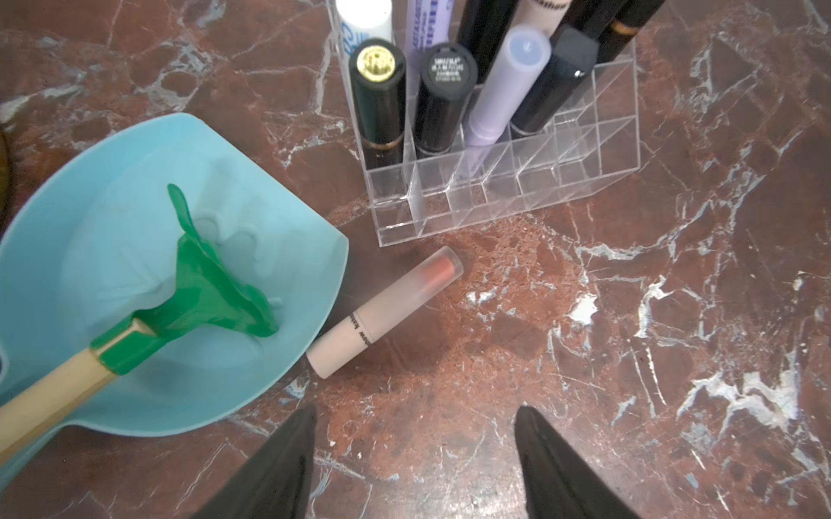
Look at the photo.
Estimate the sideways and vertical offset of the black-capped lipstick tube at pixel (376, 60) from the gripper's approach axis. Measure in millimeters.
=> Left: 12 millimeters; up: 99 millimeters
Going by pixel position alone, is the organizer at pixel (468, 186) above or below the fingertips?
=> Above
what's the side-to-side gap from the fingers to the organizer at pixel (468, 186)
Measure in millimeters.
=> Right: 34 millimeters
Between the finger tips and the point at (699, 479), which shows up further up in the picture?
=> The finger tips
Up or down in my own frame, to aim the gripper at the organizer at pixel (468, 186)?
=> Up
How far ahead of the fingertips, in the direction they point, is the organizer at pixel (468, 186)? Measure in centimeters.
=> 11.6 centimeters
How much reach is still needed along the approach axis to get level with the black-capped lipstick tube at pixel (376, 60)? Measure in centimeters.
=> 4.9 centimeters
